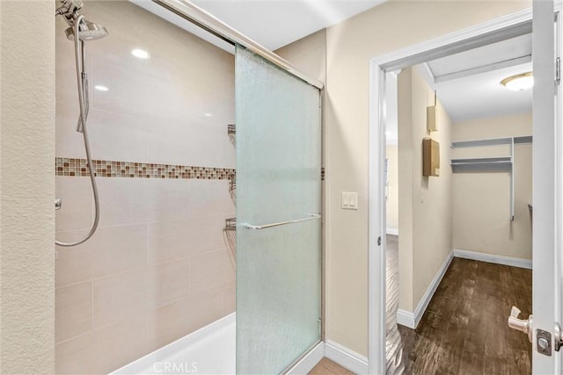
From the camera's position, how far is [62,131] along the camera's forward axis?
1.42 meters

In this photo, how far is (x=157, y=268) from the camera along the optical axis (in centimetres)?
183

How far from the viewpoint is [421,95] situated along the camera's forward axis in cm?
272

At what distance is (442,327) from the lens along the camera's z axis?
236 centimetres

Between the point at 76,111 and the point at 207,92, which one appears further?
the point at 207,92

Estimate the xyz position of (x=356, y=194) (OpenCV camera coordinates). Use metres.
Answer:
(0.51, 0.05, 1.80)

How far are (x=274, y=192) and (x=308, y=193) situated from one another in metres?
0.38

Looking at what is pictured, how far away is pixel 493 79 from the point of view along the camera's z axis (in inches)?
116

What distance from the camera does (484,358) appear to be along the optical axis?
1.94 meters

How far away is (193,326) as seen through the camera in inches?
80.4

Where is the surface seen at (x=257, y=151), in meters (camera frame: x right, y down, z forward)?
(-0.13, -0.20, 1.44)

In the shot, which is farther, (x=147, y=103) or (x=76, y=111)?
(x=147, y=103)

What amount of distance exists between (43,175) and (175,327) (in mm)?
1857

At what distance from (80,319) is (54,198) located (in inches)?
56.8

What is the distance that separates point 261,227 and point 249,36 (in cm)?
152

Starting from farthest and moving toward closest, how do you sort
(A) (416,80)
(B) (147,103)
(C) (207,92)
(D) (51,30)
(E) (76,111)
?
(A) (416,80), (C) (207,92), (B) (147,103), (E) (76,111), (D) (51,30)

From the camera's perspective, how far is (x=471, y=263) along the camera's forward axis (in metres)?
4.27

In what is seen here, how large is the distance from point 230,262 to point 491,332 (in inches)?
92.5

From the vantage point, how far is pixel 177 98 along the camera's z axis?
1.96 meters

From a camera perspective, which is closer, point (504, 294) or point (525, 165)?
point (504, 294)

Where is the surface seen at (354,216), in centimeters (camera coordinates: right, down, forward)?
(51, 20, 182)

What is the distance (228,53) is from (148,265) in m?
1.85

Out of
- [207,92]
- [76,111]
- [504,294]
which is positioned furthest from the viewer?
[504,294]
